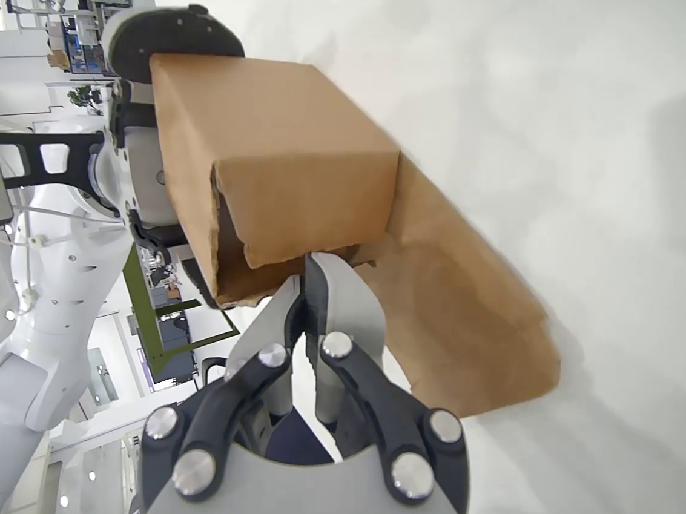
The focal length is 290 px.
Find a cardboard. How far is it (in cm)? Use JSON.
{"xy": [277, 169], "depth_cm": 9.4}
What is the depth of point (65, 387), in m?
0.344
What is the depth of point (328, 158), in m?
0.101
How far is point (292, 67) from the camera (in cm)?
14.2
